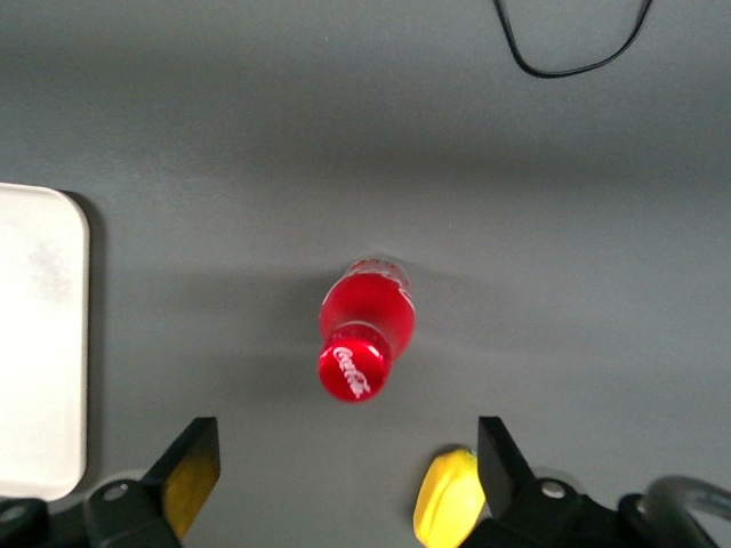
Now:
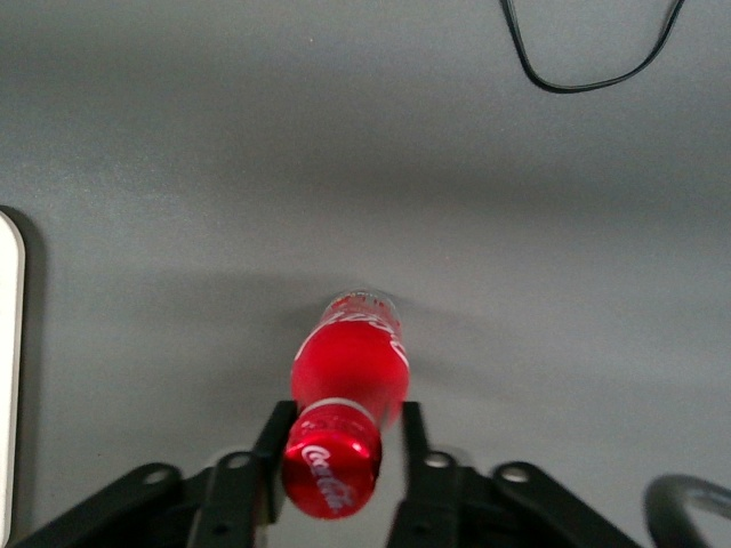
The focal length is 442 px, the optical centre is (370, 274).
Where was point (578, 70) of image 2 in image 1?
[563, 56]
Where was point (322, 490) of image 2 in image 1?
[348, 379]
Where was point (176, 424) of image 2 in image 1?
[219, 376]
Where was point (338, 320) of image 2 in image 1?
[356, 273]
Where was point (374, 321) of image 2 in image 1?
[385, 274]
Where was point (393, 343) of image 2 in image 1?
[401, 290]
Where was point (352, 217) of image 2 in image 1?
[366, 193]
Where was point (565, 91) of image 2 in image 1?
[552, 76]
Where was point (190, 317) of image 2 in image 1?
[228, 284]
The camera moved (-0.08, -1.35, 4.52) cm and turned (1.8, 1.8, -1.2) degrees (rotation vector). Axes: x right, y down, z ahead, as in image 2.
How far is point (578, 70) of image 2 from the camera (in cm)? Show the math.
Same point in image 1: (563, 56)
Lens distortion: small
Without the rotation = (563, 56) rotated by (-1.8, -1.8, 1.2) degrees = (548, 80)
Shift in x = 548 - 578 = -30 px
Pixels from centre = 548 - 370 = 178 px
Depth = (focal length * move right - pixels from centre * move ahead) / shift = (442 * (-0.08) - 178 * 4.52) / (-30) = (-35.36 - 804.56) / (-30) = -839.92 / (-30) = 28.0 cm
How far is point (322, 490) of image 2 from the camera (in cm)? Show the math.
Same point in image 1: (348, 379)
Lens distortion: small
Without the rotation = (348, 379) rotated by (-1.8, -1.8, 1.2) degrees = (331, 393)
Shift in y = 393 - 490 = -97 px
Pixels from centre = 393 - 274 = 119 px
Depth = (focal length * move down - pixels from centre * move ahead) / shift = (442 * (-1.35) - 119 * 4.52) / (-97) = (-596.7 - 537.88) / (-97) = -1134.58 / (-97) = 11.7 cm
